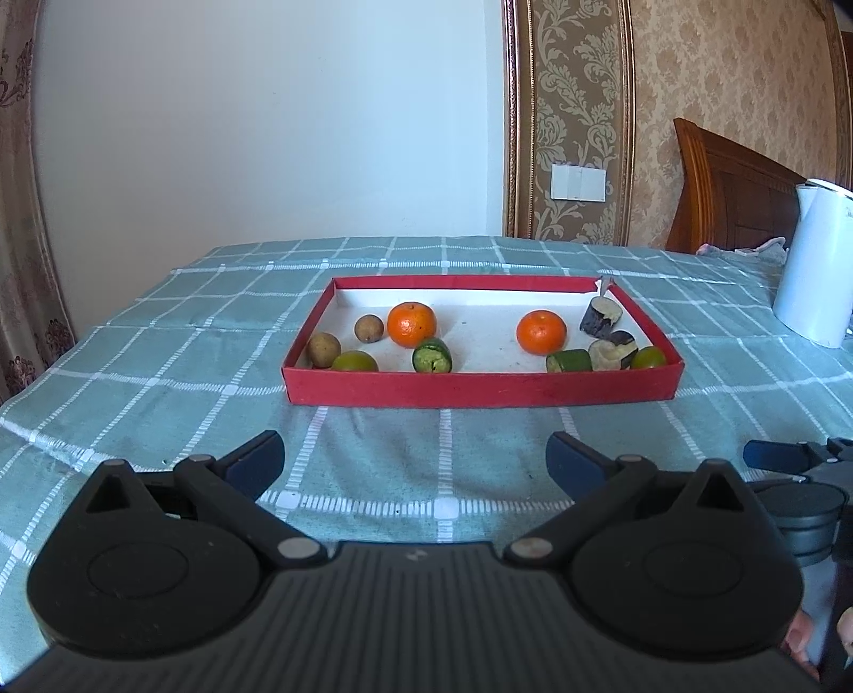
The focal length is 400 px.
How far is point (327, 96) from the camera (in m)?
0.781
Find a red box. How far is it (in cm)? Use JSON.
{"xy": [309, 386], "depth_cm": 28.1}
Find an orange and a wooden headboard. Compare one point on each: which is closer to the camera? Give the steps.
Orange: pixel (410, 323), depth ≈ 34.3 cm
Wooden headboard: pixel (739, 198), depth ≈ 99.2 cm
Depths: 34.3 < 99.2
Closer to the camera: orange
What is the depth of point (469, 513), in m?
0.203
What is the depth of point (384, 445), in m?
0.255
